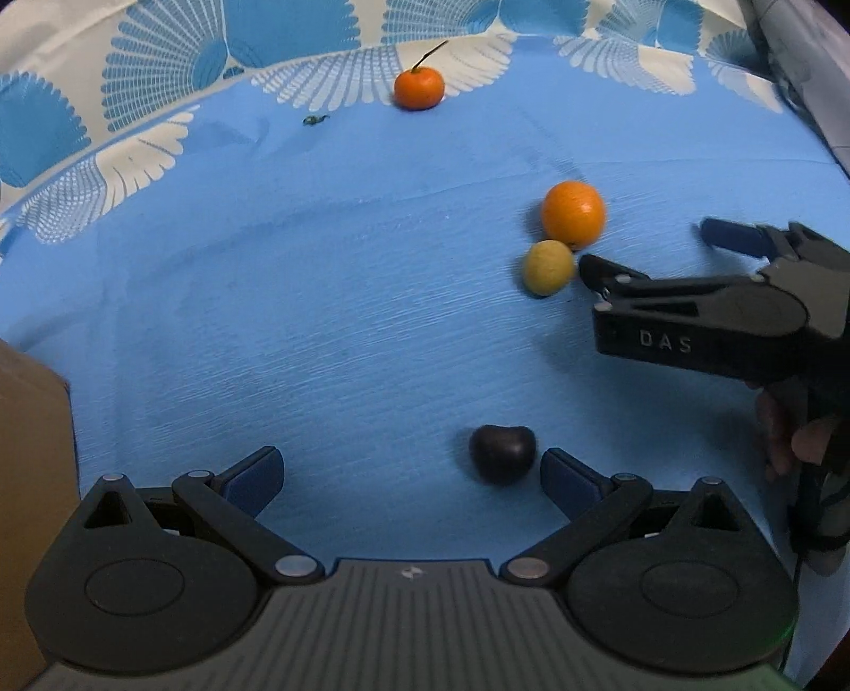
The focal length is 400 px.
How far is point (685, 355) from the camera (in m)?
0.114
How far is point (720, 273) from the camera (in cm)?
19.2
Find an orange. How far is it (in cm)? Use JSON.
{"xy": [574, 214], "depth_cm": 18.4}
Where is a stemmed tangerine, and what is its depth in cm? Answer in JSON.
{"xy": [418, 89], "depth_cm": 24.5}
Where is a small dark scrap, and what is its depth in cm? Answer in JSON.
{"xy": [315, 121], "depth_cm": 25.6}
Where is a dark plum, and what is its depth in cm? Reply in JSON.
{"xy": [502, 453], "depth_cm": 13.9}
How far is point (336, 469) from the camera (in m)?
0.155
